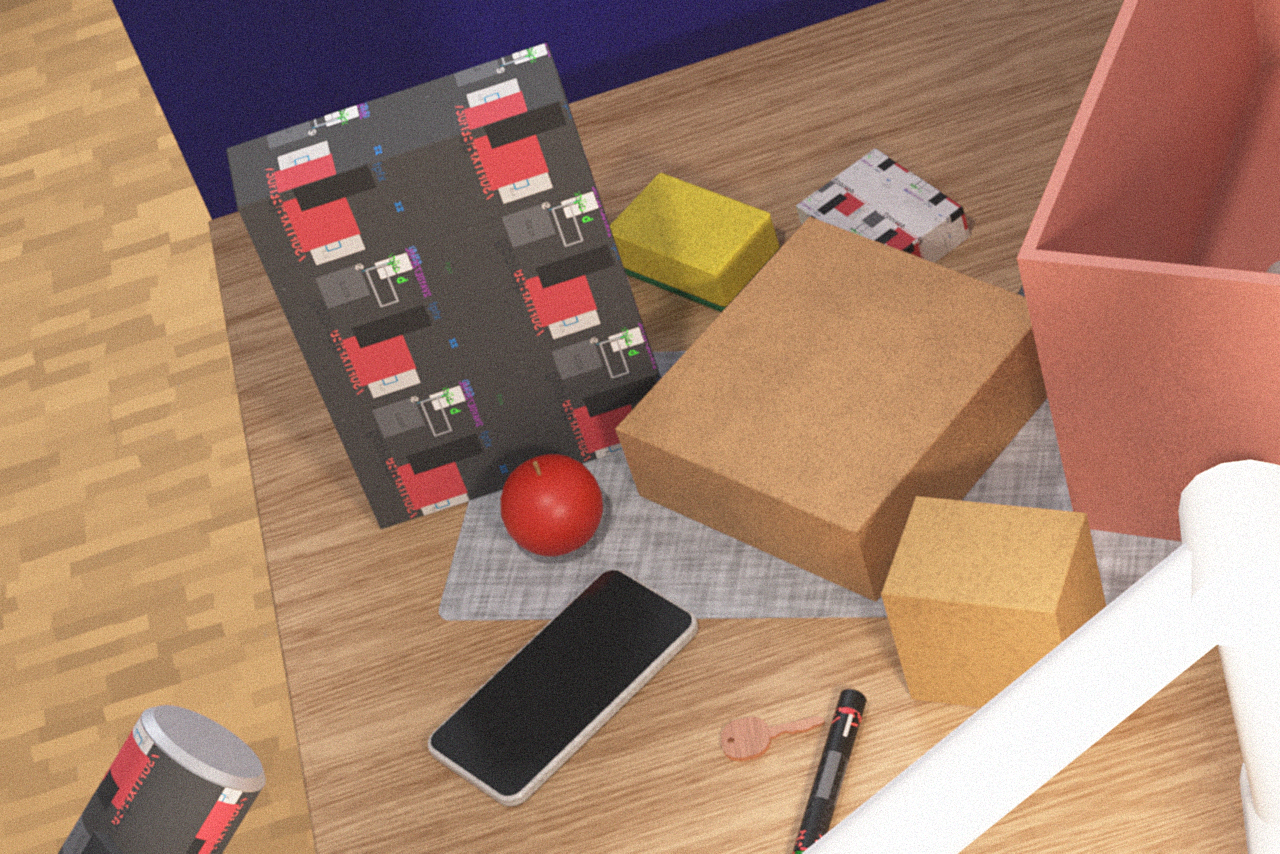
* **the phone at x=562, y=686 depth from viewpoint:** 6.4 feet
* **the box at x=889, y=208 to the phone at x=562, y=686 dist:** 1.3 feet
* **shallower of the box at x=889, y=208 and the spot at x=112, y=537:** the box at x=889, y=208
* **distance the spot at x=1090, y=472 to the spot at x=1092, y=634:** 1.6 feet
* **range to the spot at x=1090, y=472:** 6.2 feet
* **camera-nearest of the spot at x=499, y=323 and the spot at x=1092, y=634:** the spot at x=1092, y=634
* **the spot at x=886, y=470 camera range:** 6.3 feet
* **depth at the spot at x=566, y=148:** 6.2 feet
